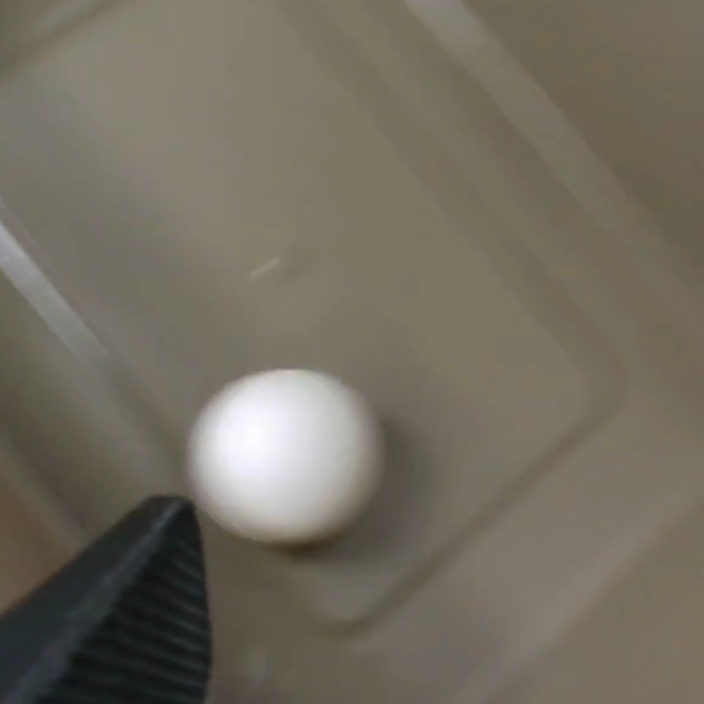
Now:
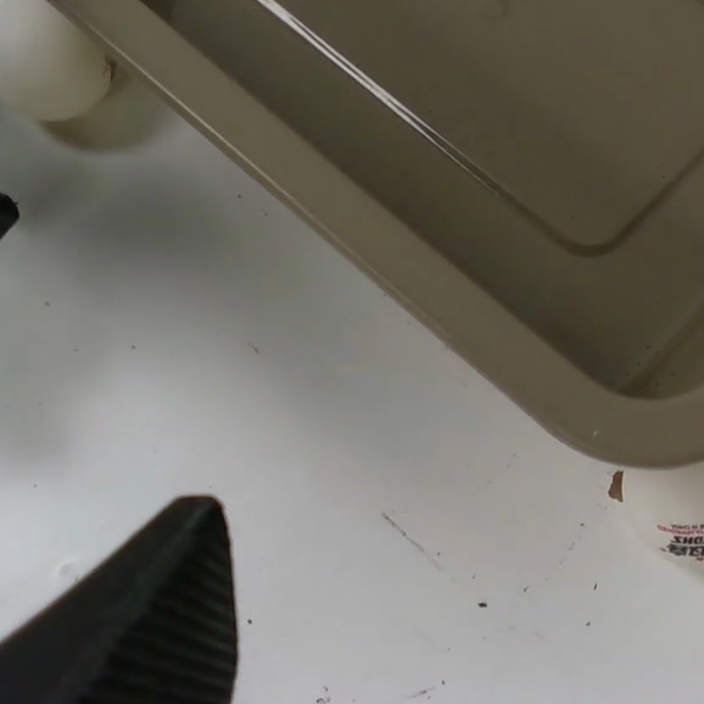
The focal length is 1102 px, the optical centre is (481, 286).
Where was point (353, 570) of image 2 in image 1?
out of view
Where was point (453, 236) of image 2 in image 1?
hidden
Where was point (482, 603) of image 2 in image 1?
out of view
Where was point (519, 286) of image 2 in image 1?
[247, 659]
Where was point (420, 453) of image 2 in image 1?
out of view
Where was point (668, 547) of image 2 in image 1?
out of view
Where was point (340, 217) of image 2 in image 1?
out of view
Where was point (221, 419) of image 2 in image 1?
out of view
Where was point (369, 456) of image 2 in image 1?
out of view
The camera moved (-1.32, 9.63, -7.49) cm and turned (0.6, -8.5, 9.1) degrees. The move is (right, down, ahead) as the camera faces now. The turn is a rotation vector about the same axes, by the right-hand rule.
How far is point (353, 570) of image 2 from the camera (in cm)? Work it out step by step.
In image 1: out of view, so can't triangulate
Estimated depth ≈ 31.4 cm
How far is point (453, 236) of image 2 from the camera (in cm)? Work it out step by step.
In image 1: hidden, so can't triangulate
Estimated depth ≈ 34.7 cm
